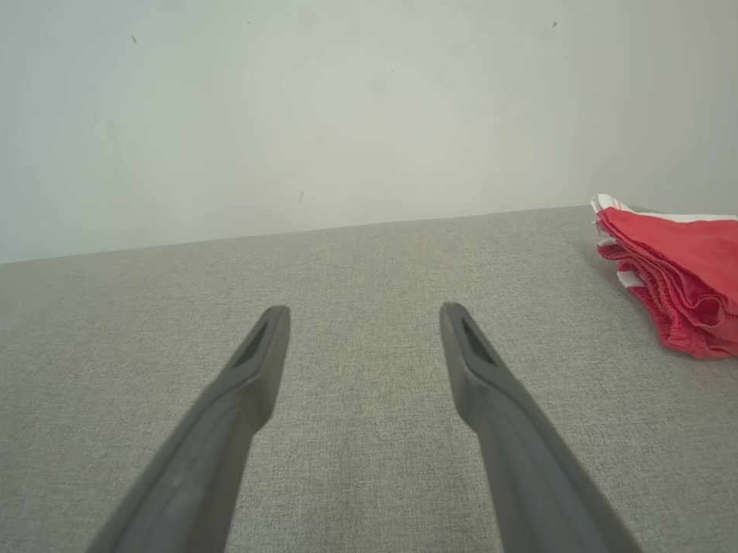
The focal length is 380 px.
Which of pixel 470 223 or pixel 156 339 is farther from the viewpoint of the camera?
pixel 470 223

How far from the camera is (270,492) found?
18.3 cm

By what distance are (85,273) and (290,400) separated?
333 millimetres

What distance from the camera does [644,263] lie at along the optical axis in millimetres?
259

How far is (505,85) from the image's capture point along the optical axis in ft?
1.784

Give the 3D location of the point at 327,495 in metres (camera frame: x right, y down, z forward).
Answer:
(-0.021, 0.109, 0.179)

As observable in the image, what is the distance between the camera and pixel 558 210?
47.0 centimetres

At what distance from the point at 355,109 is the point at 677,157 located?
50.1cm

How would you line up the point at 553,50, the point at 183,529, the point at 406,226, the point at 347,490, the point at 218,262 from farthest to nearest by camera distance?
1. the point at 553,50
2. the point at 406,226
3. the point at 218,262
4. the point at 347,490
5. the point at 183,529

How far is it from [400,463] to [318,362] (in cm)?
9.1

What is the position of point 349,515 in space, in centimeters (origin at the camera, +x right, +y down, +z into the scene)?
(-0.9, 11.4, 16.9)

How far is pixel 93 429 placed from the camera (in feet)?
0.738

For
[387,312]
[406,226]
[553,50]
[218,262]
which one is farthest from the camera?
[553,50]

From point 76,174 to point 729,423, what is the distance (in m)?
0.836

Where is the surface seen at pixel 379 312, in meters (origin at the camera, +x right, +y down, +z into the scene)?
(0.008, 0.028, 0.294)

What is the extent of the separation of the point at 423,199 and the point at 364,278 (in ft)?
1.060

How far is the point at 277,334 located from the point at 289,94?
21.49 inches

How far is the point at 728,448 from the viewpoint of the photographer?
17.4cm

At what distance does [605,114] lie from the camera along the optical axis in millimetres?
552

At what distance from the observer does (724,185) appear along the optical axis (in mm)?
583

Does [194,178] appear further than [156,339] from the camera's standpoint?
Yes

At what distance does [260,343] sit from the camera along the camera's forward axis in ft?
0.313
